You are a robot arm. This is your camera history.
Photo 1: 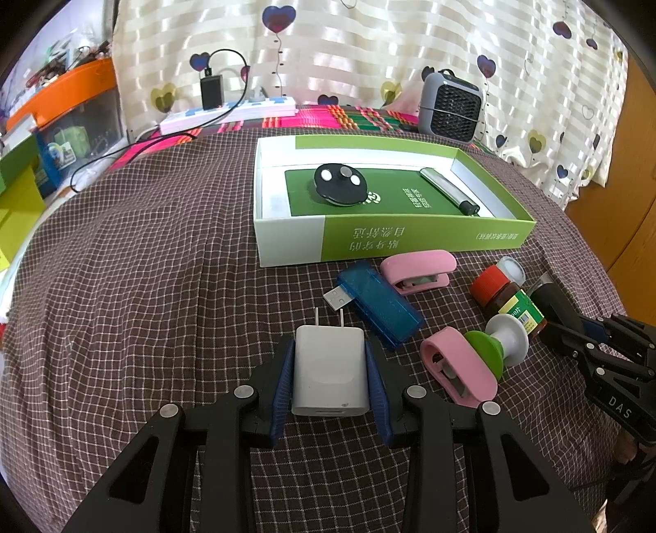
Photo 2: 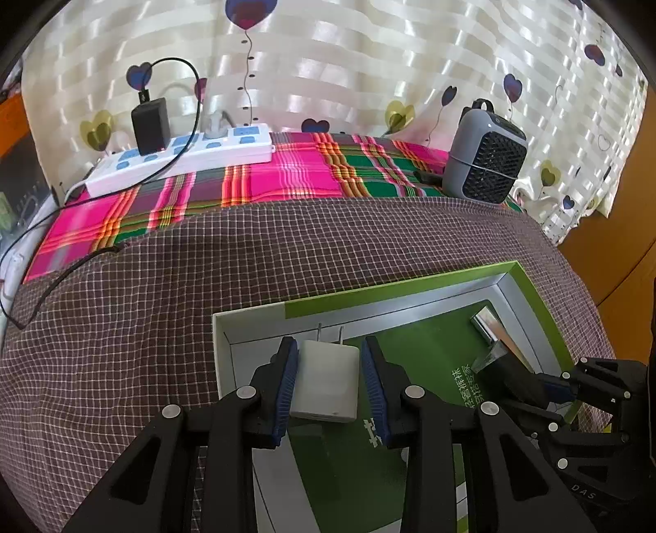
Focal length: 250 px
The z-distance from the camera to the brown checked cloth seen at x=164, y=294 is 15.0 cm.
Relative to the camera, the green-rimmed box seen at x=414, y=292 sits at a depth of 15.7 cm.
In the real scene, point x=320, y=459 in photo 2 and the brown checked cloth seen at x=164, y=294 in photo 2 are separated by 14.4 cm, point to point.
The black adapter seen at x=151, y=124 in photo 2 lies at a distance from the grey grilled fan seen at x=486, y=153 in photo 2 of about 39.3 cm.
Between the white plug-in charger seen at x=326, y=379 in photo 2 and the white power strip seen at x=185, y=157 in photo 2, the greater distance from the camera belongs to the white power strip.
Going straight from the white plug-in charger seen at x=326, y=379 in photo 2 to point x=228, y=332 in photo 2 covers 5.8 cm.
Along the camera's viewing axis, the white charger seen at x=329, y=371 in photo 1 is 10.2 cm out.
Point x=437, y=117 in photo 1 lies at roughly 33.3 cm from the camera.
